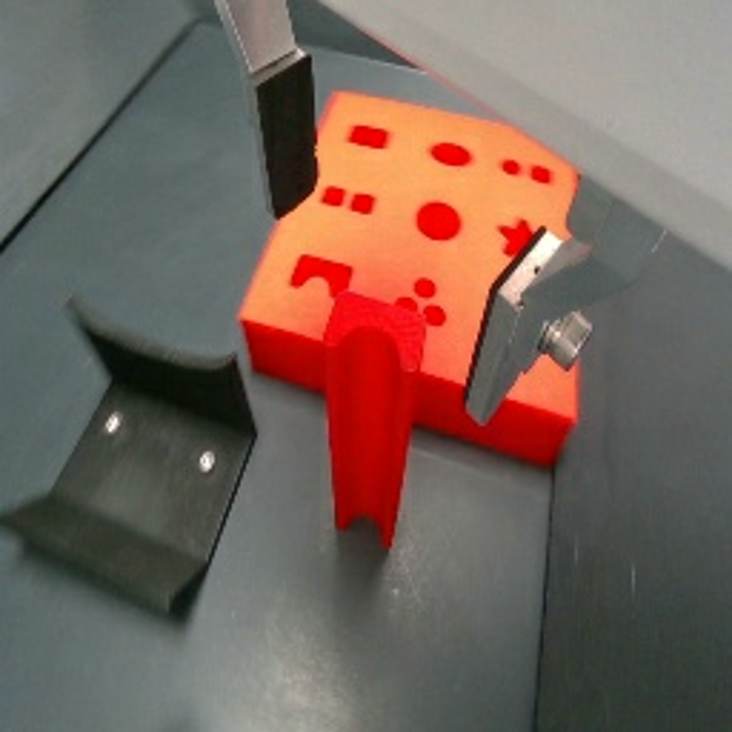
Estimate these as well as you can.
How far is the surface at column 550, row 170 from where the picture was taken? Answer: Around 38.2 cm.
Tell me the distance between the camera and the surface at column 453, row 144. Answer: Somewhere near 39.8 cm.
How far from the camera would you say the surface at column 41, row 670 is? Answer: Maybe 25.8 cm.
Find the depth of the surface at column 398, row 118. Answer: Its depth is about 41.4 cm.
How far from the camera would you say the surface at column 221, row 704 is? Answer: I'd say 25.1 cm.
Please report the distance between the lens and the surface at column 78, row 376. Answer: The surface at column 78, row 376 sits about 34.8 cm away.
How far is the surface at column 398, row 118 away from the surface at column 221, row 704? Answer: About 37.5 cm, straight-line.
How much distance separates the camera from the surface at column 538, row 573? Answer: It's roughly 28.3 cm from the lens.
